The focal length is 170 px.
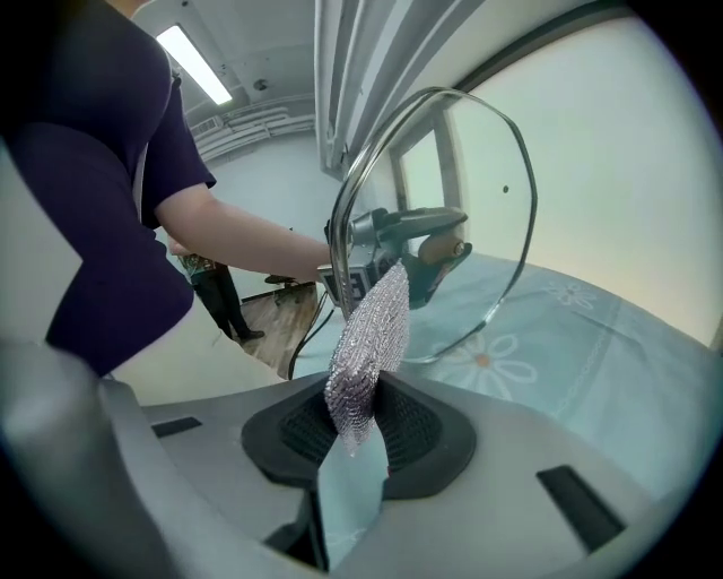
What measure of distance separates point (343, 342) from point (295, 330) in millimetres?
2117

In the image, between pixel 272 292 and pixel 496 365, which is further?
pixel 272 292

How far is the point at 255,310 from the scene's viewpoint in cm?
276.7

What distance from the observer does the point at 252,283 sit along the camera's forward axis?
117.57 inches

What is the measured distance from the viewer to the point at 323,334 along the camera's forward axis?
0.364 meters

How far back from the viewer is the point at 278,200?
8.525ft

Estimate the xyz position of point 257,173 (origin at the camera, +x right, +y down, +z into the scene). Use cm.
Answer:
(-178.6, -196.2, 236.6)

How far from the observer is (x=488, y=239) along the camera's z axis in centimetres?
93.5

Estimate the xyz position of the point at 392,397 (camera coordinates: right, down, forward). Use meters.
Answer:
(0.016, 0.056, 0.078)

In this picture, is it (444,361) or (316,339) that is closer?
(444,361)

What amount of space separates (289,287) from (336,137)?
239.5 cm

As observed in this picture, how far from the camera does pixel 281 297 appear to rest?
9.600 feet

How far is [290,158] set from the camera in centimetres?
238.5

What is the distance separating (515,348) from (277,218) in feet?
10.743

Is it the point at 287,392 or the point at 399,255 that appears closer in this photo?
the point at 287,392

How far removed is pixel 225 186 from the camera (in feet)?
7.597

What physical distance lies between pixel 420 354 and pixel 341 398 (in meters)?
0.213
